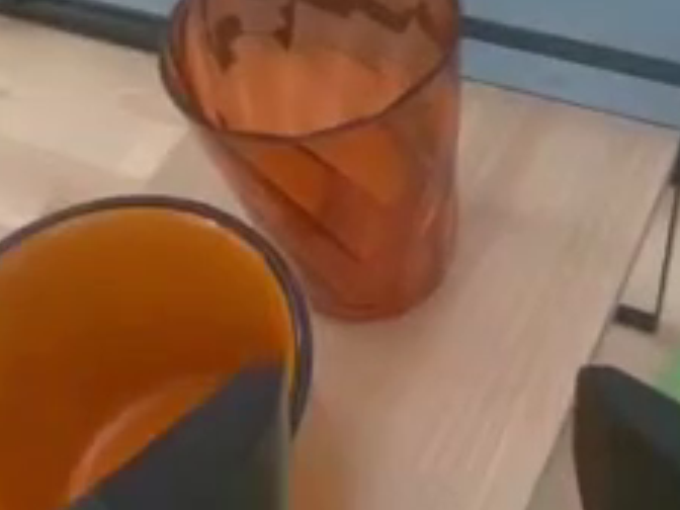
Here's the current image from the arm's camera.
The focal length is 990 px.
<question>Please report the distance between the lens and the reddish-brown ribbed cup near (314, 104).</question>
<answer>35.0 cm</answer>
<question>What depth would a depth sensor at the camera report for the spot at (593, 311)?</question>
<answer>34.8 cm</answer>
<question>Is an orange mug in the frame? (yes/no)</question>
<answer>Yes</answer>
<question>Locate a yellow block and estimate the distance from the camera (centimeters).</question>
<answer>No yellow block in view</answer>
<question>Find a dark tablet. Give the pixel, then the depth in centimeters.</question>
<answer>No dark tablet in view</answer>
